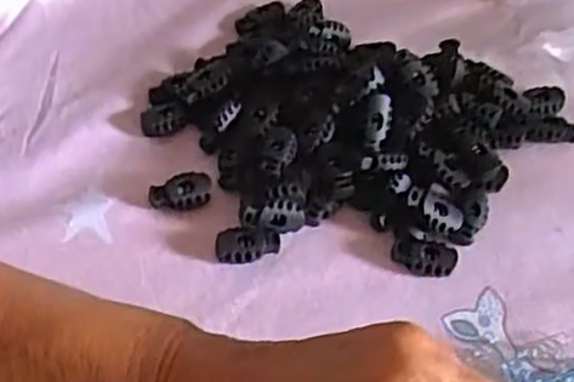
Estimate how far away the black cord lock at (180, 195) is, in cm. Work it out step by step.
Edges: (148, 192), (211, 192)
True size ≈ 2.9 cm
Apparent size = 211 − 148 = 63 px
Focal length ≈ 790 px
Depth = focal length × true size / apparent size = 790 × 2.9 / 63 = 36.4 cm
